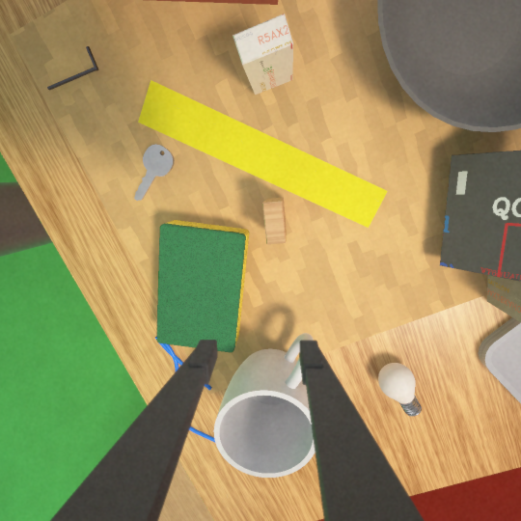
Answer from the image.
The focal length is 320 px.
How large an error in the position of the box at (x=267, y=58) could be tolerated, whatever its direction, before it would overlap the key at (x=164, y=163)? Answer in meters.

0.086

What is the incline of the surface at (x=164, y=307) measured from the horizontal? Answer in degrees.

0

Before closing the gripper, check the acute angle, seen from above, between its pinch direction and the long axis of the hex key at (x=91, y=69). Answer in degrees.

19

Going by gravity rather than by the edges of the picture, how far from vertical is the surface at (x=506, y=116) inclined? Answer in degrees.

30

